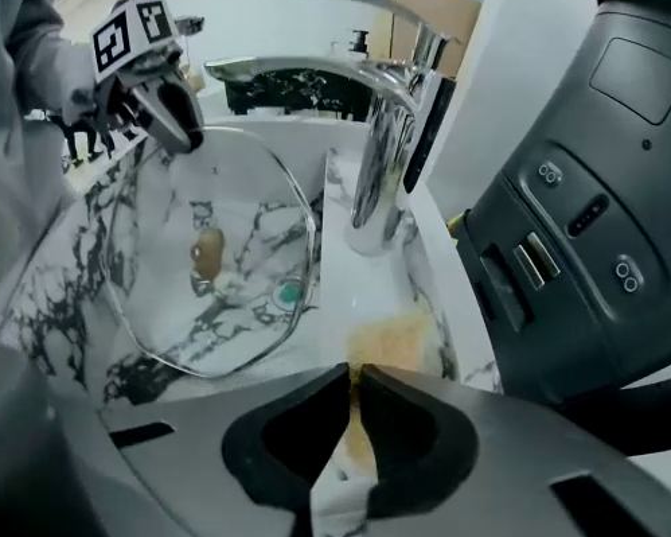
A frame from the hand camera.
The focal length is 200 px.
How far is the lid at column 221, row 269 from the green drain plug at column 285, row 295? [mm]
117 mm
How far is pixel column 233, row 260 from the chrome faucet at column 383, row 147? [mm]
299 mm
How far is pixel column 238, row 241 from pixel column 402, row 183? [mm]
309 mm
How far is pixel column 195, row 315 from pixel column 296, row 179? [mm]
287 mm
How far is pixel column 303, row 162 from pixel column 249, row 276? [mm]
216 mm
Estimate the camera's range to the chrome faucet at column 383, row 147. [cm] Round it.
11 cm
